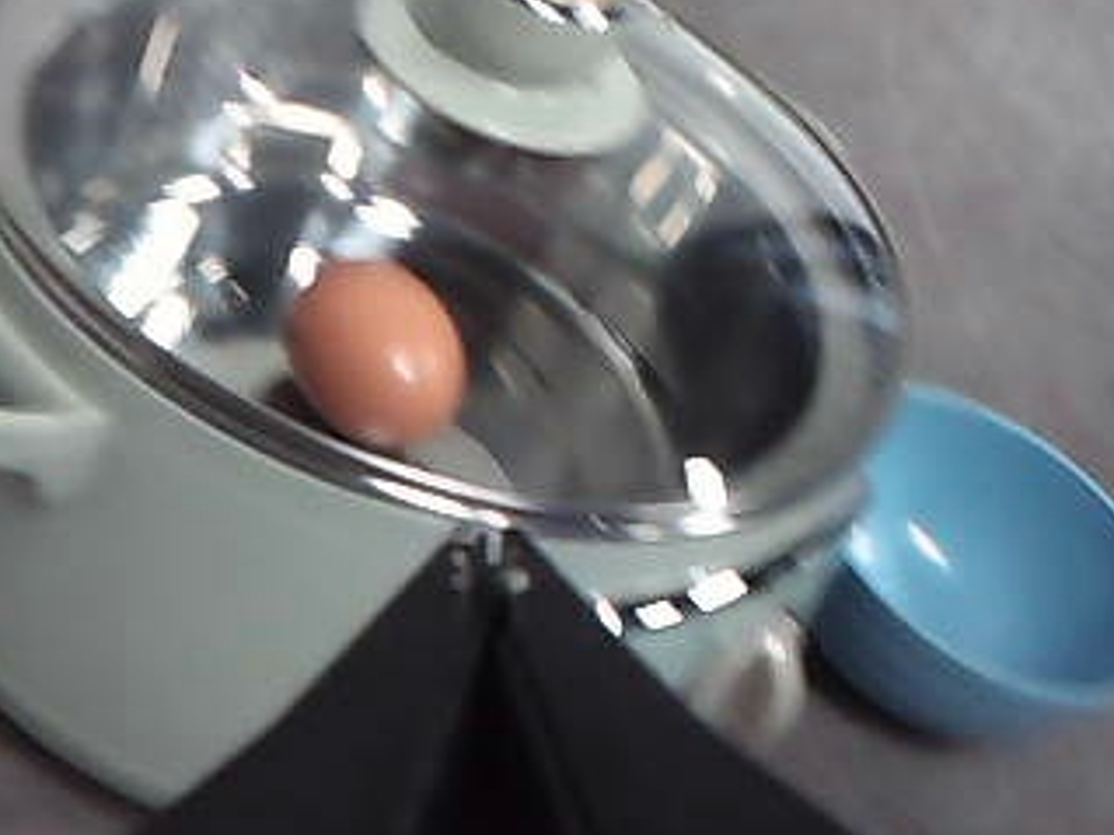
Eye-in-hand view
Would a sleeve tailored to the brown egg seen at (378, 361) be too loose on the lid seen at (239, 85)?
no
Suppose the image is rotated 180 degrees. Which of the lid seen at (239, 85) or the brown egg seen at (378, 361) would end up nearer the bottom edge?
the lid
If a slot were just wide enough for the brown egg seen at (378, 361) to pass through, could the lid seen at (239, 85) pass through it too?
no
